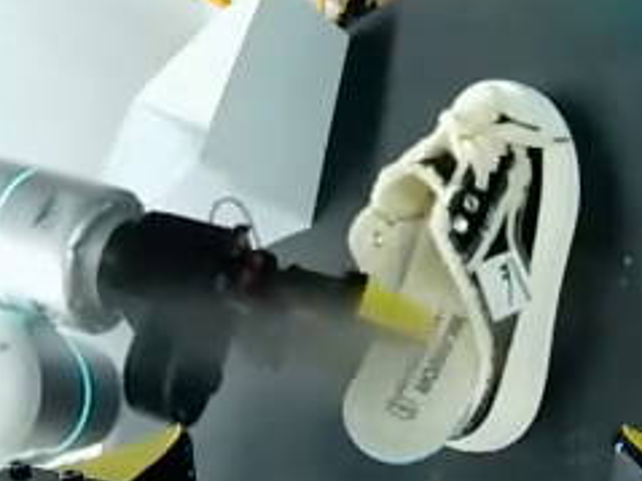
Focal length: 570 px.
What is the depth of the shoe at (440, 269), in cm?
33.6
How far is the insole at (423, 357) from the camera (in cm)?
31.1
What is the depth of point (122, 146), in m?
0.800
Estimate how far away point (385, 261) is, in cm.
33.9
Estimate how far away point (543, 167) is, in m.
0.333
